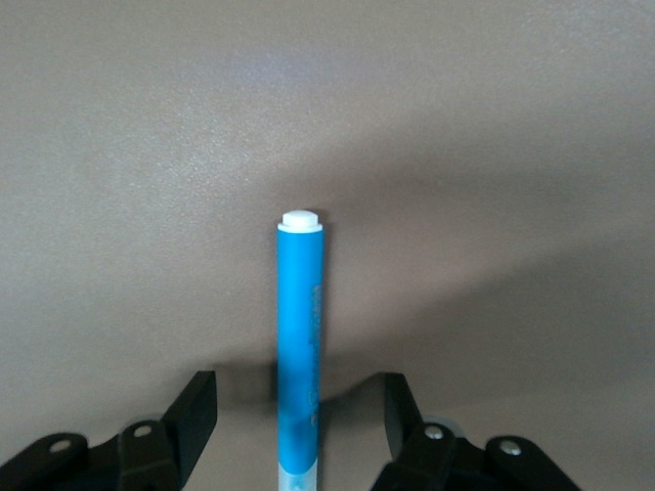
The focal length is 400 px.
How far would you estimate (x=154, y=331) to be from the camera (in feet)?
0.51

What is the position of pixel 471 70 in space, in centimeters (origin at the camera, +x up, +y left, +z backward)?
(5.9, -4.7, -13.1)

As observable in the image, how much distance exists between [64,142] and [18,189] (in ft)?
0.09

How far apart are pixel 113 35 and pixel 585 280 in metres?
0.19

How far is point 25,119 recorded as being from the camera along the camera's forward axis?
0.466 feet

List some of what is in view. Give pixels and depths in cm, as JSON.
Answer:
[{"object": "blue marker", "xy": [302, 347], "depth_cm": 14.2}]

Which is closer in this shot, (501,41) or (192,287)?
(501,41)

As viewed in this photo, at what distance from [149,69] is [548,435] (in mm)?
202

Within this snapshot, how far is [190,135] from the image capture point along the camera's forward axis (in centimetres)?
14.0

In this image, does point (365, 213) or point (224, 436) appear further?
point (224, 436)

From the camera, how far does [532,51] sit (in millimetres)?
129

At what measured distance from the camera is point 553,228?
13.9cm

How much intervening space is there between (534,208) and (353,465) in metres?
0.12

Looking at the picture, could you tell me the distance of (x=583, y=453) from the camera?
15.5 centimetres

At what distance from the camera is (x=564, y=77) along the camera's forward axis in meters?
0.13

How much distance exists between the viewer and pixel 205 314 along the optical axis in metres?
0.15

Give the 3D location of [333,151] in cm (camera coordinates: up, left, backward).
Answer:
(3.3, -0.1, -13.8)
